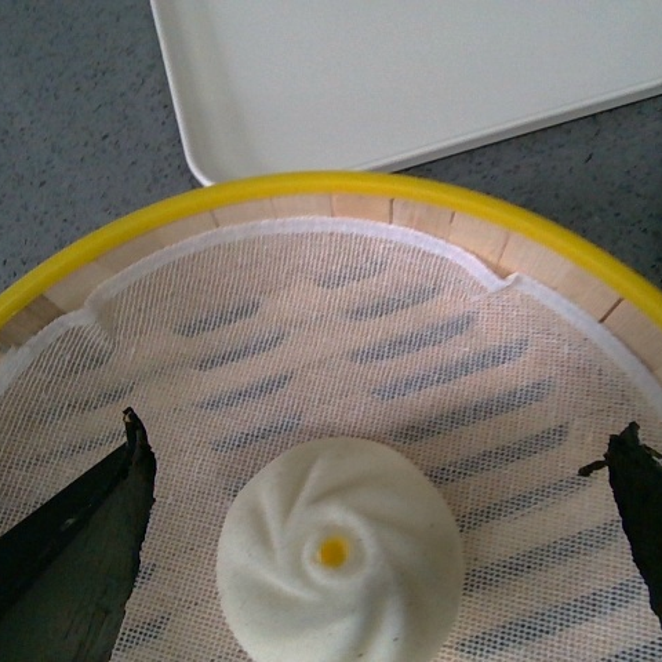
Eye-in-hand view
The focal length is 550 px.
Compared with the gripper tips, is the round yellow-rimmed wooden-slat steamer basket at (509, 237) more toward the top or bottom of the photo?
top
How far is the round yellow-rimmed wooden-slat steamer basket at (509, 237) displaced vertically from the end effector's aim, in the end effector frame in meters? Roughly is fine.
0.02 up
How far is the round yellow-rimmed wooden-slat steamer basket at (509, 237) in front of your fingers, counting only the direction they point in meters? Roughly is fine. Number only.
0.06
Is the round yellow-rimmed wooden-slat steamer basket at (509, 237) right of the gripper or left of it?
right
